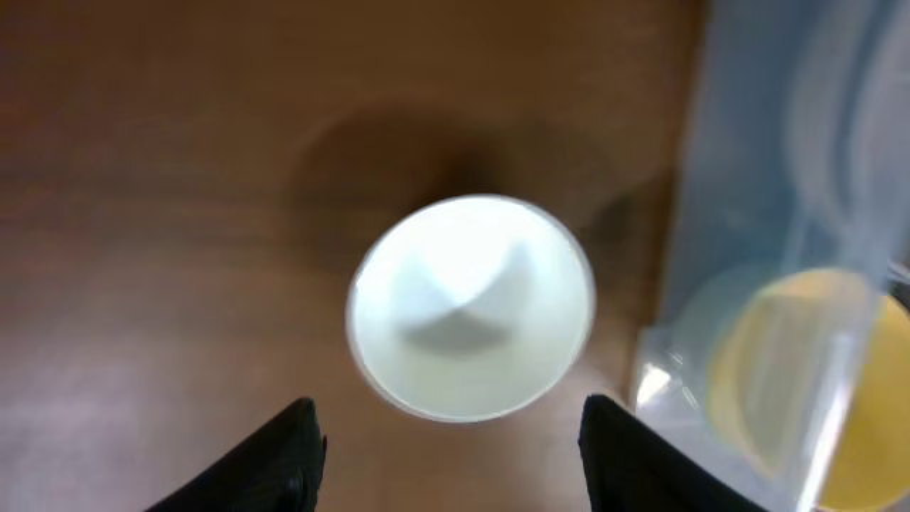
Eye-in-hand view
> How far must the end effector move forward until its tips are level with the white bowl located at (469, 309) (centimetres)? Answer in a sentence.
Projected onto the approach axis, the distance from the fingertips to the white bowl located at (469, 309) comes to 15.9 centimetres.
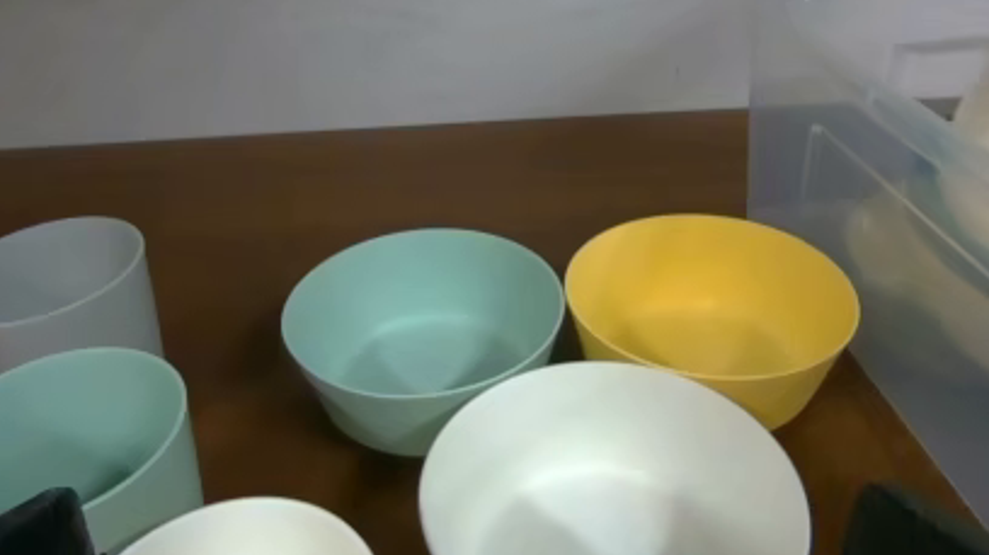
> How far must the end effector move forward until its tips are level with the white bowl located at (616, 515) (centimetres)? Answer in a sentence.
Projected onto the approach axis, the distance from the fingertips to the white bowl located at (616, 515) comes to 14.0 centimetres.
